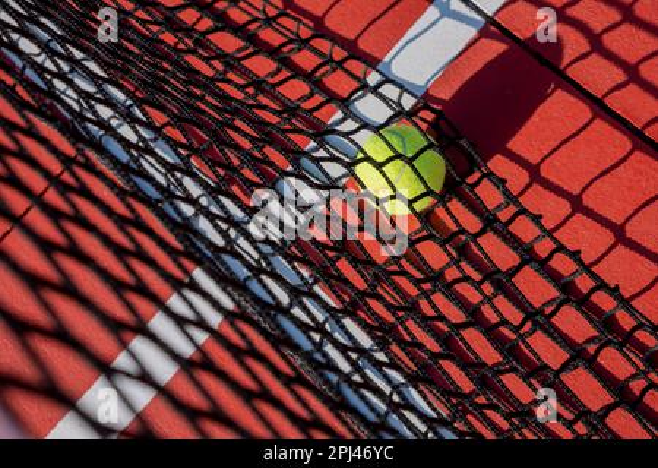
What gripper opening do I need for the tennis ball at 401,168?
About 65 millimetres.
If I'm looking through this camera, how far away is the tennis ball at 401,168?
The depth is 741 millimetres.
